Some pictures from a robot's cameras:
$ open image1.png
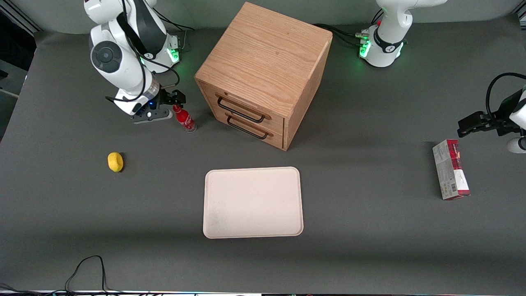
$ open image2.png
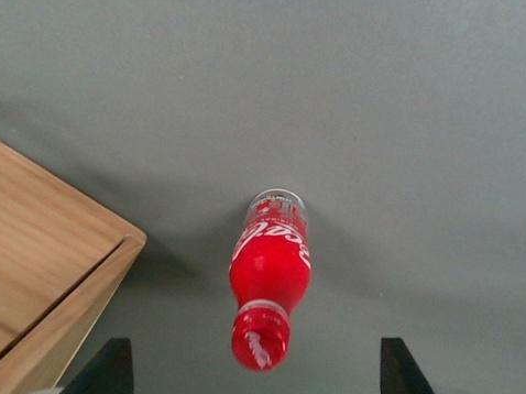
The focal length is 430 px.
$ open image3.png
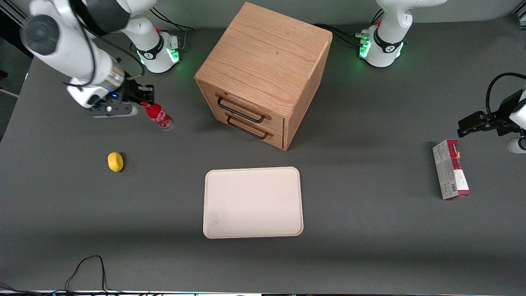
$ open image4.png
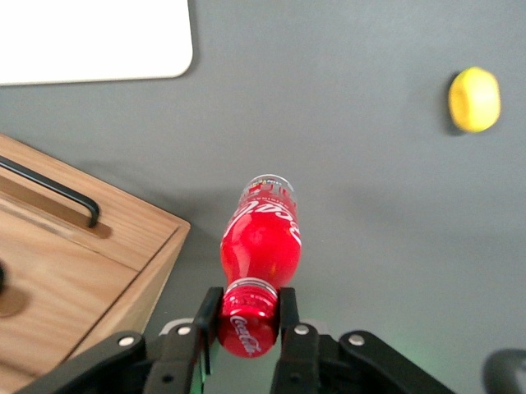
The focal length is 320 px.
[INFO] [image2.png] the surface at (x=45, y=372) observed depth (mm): 265
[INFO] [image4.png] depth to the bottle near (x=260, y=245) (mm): 180
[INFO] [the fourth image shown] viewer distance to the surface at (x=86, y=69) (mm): 454
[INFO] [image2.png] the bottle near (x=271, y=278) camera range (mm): 244
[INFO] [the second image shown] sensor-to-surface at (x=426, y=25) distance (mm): 320
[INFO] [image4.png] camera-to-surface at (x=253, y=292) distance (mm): 135
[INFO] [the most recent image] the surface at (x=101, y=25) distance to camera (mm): 434
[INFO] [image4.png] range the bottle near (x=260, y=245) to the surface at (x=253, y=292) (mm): 47
